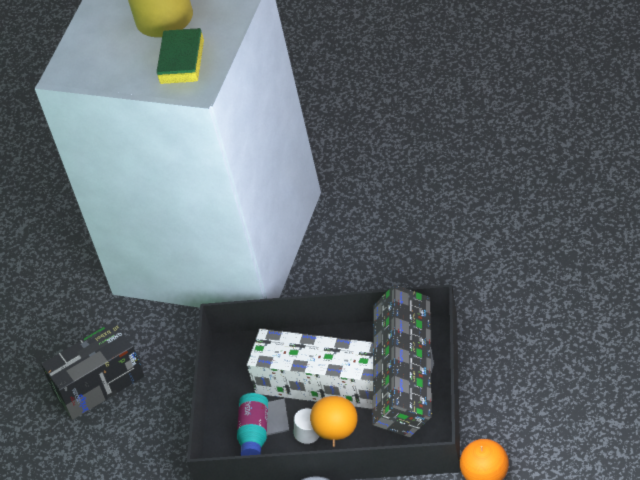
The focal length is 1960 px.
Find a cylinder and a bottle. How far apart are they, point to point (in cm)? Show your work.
Cylinder: pixel (304, 427), depth ≈ 295.2 cm
Bottle: pixel (252, 423), depth ≈ 297.3 cm
Gap across the image ≈ 7.9 cm
Depth gap = 297.3 - 295.2 = 2.1 cm
Distance = sqrt(gap across the image^2 + depth gap^2) = sqrt(7.9^2 + 2.1^2) = 8.2 cm
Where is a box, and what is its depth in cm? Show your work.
Location: (312, 367)
Edges: (249, 360), (372, 375)
Size in the image = sqrt((372 - 249)^2 + (375 - 360)^2) = 124 px
Physical size ≈ 19.4 cm
Depth = focal length * physical size / size in the image = 1960 * 19.4 / 124 = 306.6 cm
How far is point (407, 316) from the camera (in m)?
2.963
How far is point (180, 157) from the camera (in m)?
2.910
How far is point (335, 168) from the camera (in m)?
3.357
